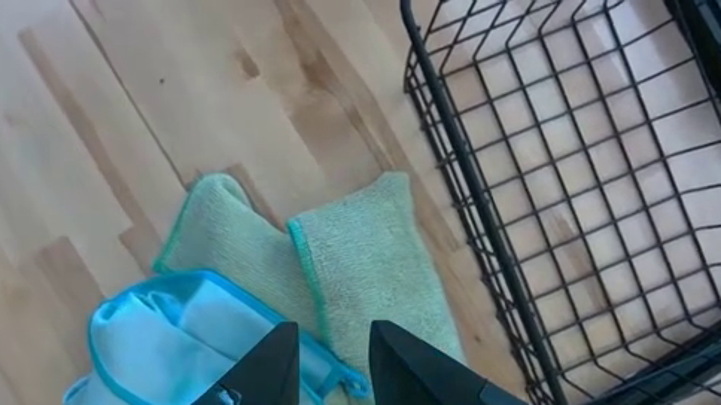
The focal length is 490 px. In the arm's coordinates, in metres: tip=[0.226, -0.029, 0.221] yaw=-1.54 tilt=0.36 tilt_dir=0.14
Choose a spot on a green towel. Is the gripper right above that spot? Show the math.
Green towel: at (343, 274)
Where the gripper would land: (330, 297)
Gap right in the image ≈ 0.007 m
Gap up in the image ≈ 0.013 m
Image right, in the arm's axes = (cos(yaw), sin(yaw)) = (cos(-1.54), sin(-1.54)) = (0.031, -1.000)
Image up, in the arm's axes = (-sin(yaw), cos(yaw)) = (1.000, 0.031)
Move = gap right × image right + gap up × image up = 0.007 × (0.031, -1.000) + 0.013 × (1.000, 0.031) = (0.013, -0.007) m
Target = tip + move = (0.226, -0.029) + (0.013, -0.007) = (0.239, -0.036) m
Distance to move = √(0.013² + (-0.007)²) = 0.015 m
Lined up (within 0.02 m)? 0.015 < 0.02, so yes
